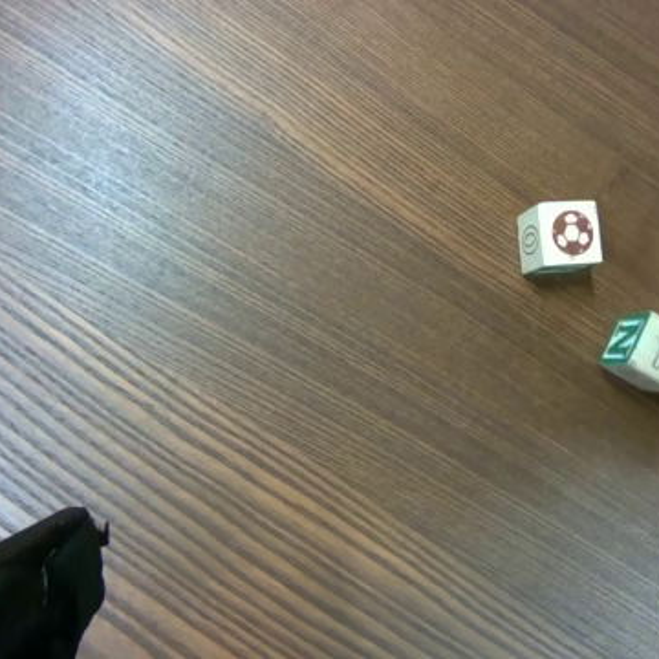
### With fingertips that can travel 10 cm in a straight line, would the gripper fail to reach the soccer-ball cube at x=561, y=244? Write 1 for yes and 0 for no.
1

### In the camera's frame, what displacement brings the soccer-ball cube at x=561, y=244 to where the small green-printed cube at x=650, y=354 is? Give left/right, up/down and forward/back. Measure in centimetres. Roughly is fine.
4 cm to the right, 5 cm down, 0 cm forward

